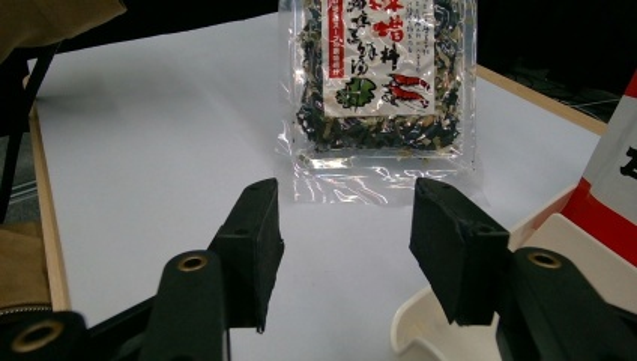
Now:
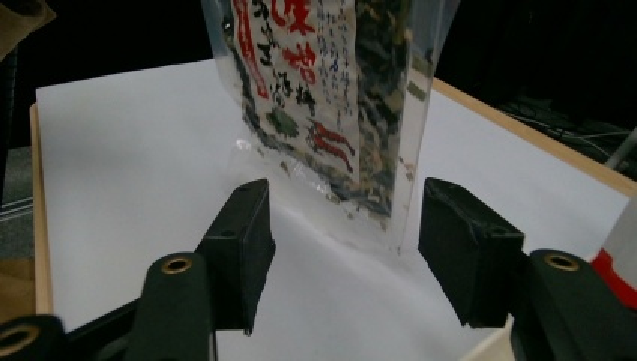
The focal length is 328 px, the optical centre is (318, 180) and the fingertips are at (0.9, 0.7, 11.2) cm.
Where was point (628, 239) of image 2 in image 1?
[601, 167]
